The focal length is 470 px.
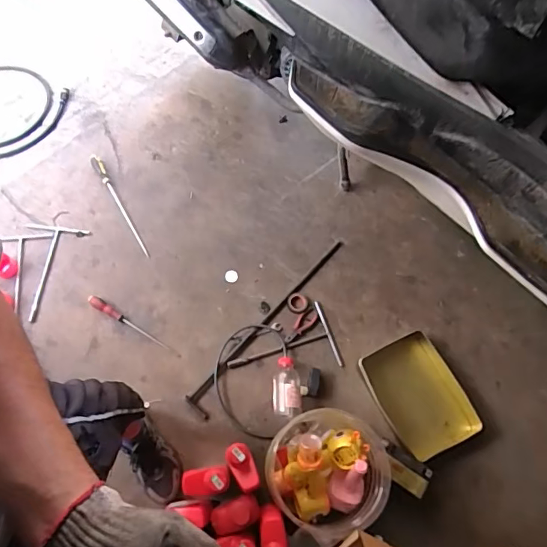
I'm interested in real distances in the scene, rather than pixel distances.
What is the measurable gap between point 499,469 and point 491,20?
109.8cm

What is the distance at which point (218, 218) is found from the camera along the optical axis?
58.92 inches

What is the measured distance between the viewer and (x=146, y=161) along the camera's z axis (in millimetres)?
1557

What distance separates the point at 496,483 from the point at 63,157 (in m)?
1.612

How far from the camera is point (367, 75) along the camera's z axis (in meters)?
1.047

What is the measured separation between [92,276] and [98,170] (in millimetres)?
363

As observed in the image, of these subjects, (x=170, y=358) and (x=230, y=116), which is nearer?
(x=170, y=358)

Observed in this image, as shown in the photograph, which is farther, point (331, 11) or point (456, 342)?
point (456, 342)

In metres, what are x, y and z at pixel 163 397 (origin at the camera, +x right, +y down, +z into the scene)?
(-0.307, 0.344, 1.287)

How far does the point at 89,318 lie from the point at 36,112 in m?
0.831

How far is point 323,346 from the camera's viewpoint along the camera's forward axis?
1390 mm

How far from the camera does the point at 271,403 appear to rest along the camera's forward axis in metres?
1.294

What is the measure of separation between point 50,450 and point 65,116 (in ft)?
5.068

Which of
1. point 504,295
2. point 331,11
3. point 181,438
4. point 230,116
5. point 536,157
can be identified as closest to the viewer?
point 331,11

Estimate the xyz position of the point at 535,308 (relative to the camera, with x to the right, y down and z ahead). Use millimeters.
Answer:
(757, 103, 1437)

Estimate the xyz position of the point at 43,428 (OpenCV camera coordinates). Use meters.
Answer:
(-0.169, 0.113, 0.332)

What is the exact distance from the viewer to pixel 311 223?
1.501 meters

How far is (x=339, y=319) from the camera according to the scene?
4.688 feet

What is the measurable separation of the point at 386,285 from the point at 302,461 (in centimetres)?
64.4

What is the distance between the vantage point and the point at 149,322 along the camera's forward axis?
1.355 meters

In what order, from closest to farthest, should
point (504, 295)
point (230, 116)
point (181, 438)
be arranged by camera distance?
point (181, 438), point (504, 295), point (230, 116)

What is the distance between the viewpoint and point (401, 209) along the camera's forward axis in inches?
61.17

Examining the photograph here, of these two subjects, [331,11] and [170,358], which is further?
[170,358]
